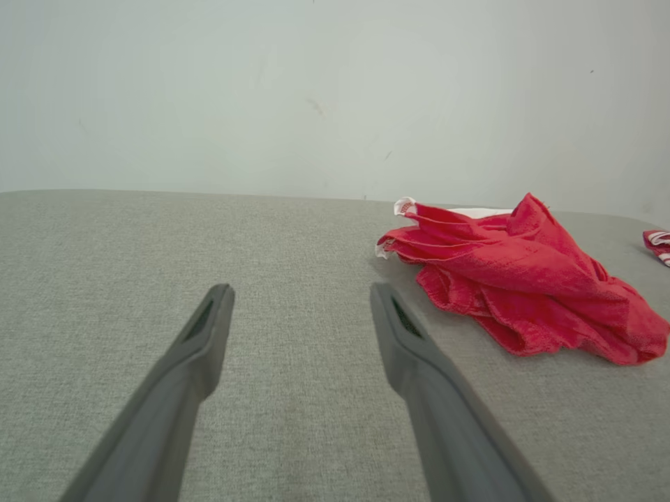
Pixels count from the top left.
- Distance of the spot at [204, 459] from the lens?
- 156 mm
- I need to know which is nearer the camera, the spot at [396, 40] or the spot at [328, 318].
- the spot at [328, 318]
- What's the camera depth reading for the spot at [514, 295]?
- 240 mm
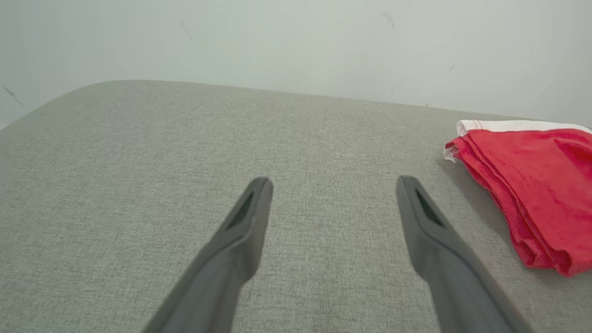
- Distance of the spot at [208, 192] from the lens?
- 249 mm
- I need to know which is nearer the camera, the spot at [524, 169] or the spot at [73, 182].
- the spot at [524, 169]
- What's the camera depth reading for the spot at [383, 310]?
- 181 mm
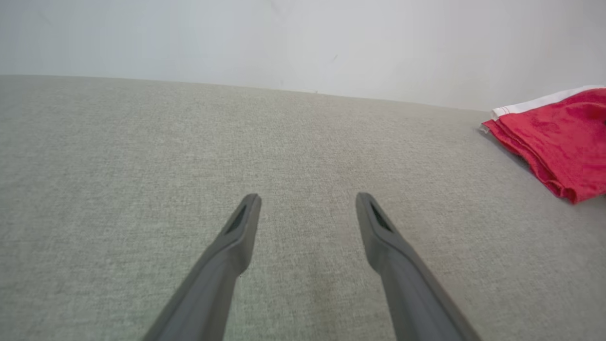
- Distance of the spot at [108, 326] from the lens?
- 93 mm
- I need to know which is nearer the camera, the spot at [424, 130] or the spot at [309, 256].
- the spot at [309, 256]
- What's the camera depth reading for the spot at [170, 225]?
- 130 mm
